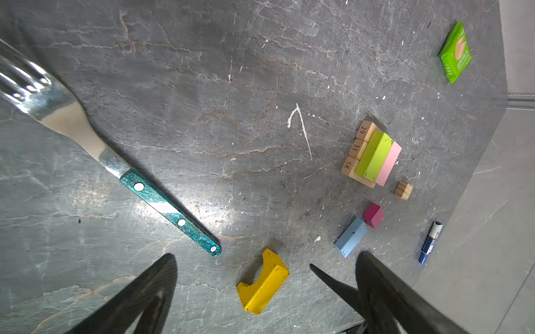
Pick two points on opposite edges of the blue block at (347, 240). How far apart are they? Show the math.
Actual size: about 6.4 cm
Endpoints: (339, 252), (363, 220)
Apparent size = sqrt((363 - 339)^2 + (252 - 220)^2) = 40 px
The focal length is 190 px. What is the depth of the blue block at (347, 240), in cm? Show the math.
Distance from the camera = focal length * actual size / apparent size = 190 * 6.4 / 40 = 30.4 cm
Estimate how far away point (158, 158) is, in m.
0.15
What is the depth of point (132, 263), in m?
0.16
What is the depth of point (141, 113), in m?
0.14
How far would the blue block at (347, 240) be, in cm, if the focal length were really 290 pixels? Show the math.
Distance from the camera = focal length * actual size / apparent size = 290 * 6.4 / 40 = 46.4 cm
